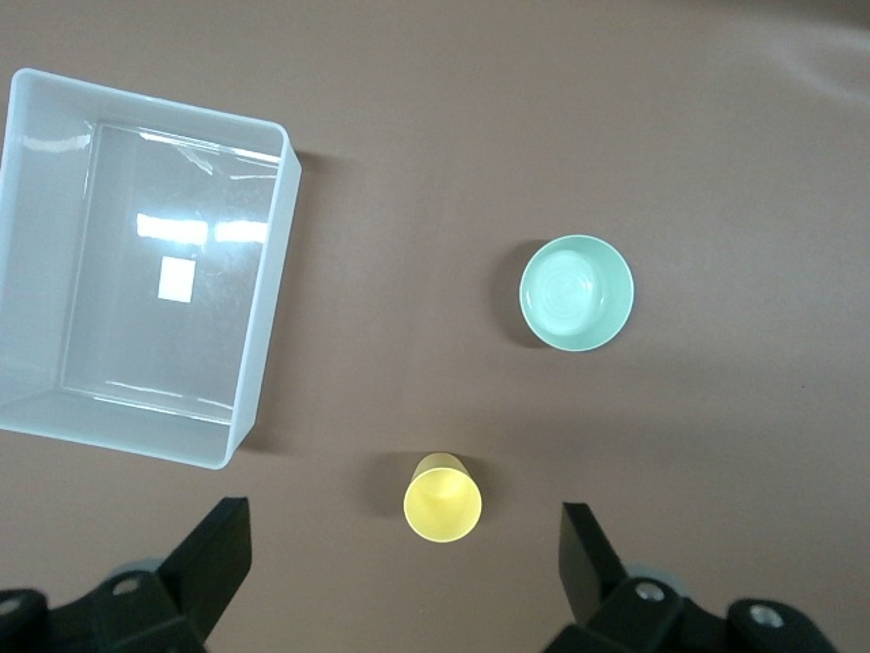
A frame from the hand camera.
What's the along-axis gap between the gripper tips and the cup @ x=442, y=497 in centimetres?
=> The forward offset of the cup @ x=442, y=497 from the gripper's fingertips along the tool axis is 41.1 cm.
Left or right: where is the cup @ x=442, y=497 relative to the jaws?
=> The side of the gripper that the cup @ x=442, y=497 is on is the right.
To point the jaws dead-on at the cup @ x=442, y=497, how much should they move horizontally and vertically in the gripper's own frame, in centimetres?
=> The alignment correction needed for the cup @ x=442, y=497 in the tool frame is 1.3 cm to the right and 15.8 cm down.
